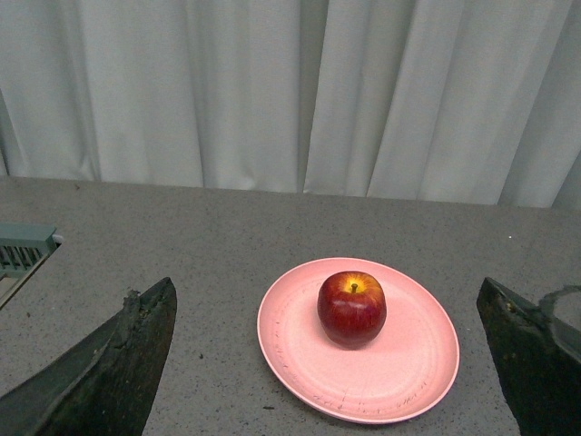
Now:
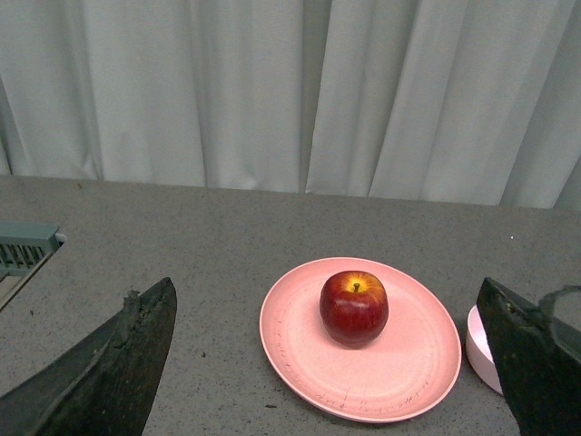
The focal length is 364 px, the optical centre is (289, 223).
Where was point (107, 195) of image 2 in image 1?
[104, 196]
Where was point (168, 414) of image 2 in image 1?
[165, 416]
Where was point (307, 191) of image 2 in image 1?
[305, 191]
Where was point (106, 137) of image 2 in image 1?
[103, 138]
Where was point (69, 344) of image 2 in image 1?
[66, 346]
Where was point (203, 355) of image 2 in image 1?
[201, 356]
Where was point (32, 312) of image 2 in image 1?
[28, 314]
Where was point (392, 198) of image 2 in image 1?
[390, 198]
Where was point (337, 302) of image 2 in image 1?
[335, 302]
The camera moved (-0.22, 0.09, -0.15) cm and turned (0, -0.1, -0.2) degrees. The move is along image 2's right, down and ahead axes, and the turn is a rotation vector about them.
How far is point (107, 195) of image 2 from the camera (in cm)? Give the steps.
Match in image 1: (104, 196)
Lens distortion: small
Corrected for the turn = (104, 196) rotated by (0, 0.1, 0.2) degrees = (105, 195)
Shift in x = 105 - 107 = -2 px, too small to triangulate
Depth ~ 67.9 cm
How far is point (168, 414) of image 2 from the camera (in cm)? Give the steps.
Match in image 1: (165, 416)
Lens distortion: small
Corrected for the turn = (165, 416) rotated by (0, 0.1, 0.2) degrees = (165, 415)
Shift in x = 165 - 168 = -3 px, too small to triangulate
Depth ~ 34.7 cm
